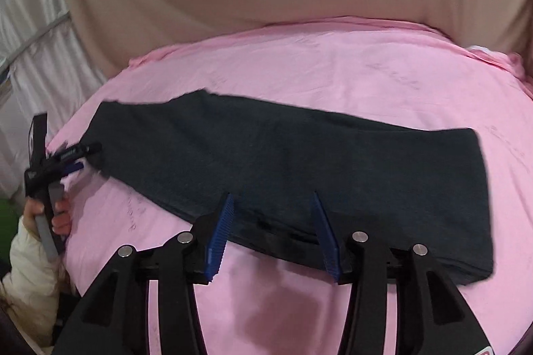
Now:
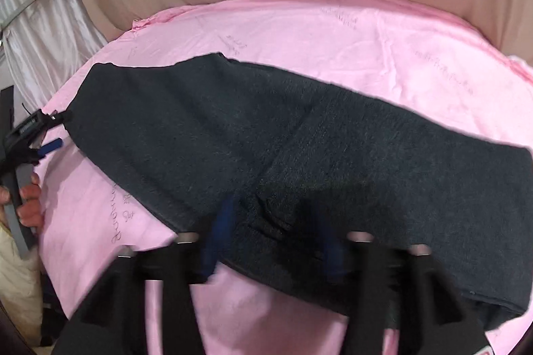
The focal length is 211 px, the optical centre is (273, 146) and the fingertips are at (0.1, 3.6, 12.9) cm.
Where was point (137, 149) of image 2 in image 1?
[144, 165]
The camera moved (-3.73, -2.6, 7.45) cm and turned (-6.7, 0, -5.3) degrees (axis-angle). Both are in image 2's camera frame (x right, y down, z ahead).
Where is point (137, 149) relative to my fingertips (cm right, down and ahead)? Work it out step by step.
Same point in image 1: (144, 165)
Lens distortion: noticeable, but triangulation still works here
Corrected for the turn = (144, 165) rotated by (6.7, 0, 5.3) degrees = (144, 128)
Disparity in y = 128 - 149 = -21 px
Pixels from centre = 128 - 146 = -18 px
Depth = (focal length * move down - pixels from centre * move ahead) / disparity = (211 * (-2.6) - (-18) * 7.45) / (-21) = (-548.6 - (-134.1)) / (-21) = -414.5 / (-21) = 19.7 cm
Right of the camera ≈ -14.9 cm
Down from the camera ≈ 0.3 cm
Offset = (right, down, depth) - fingertips = (-14.9, 0.3, 19.7) - (0.1, 3.6, 12.9) = (-15.0, -3.3, 6.8) cm
Would closing now pinch that exact spot? no
